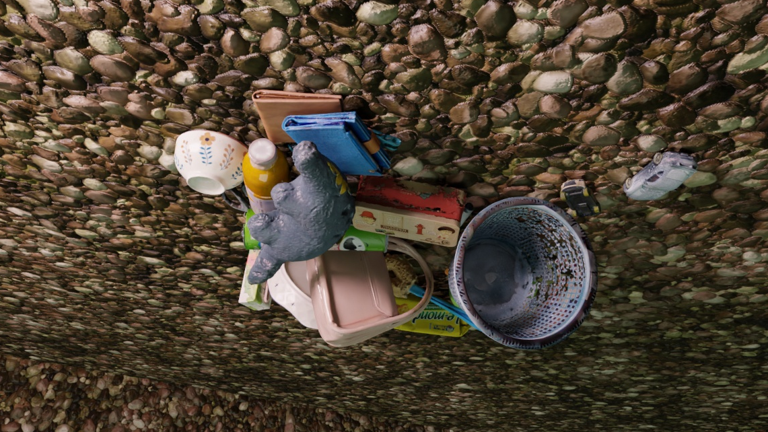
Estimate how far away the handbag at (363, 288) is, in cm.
110.6
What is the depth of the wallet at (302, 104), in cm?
82.0
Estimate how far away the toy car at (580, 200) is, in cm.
92.3
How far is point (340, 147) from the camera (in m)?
0.806
